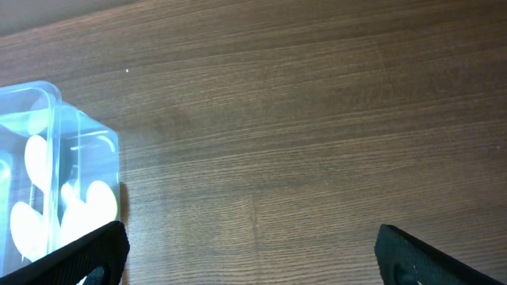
Please say distance from gripper finger tip until the container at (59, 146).
(1) 29 cm
(2) 57 cm
(1)
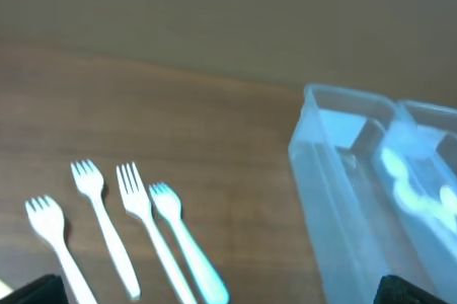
Please say distance from gripper finger tip until the container at (417, 200).
(1) 42 cm
(2) 22 cm
(1)
